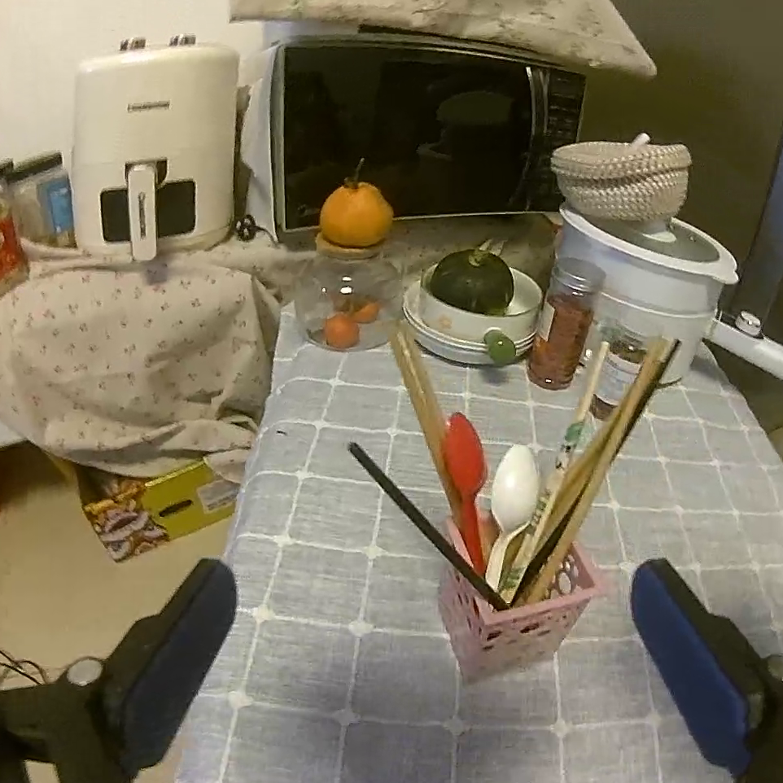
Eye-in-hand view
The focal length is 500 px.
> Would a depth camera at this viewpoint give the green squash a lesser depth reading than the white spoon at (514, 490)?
No
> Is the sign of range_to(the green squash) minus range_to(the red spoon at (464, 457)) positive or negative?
Positive
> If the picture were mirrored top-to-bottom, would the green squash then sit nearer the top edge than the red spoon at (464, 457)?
No
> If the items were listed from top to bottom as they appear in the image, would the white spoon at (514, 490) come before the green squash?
No
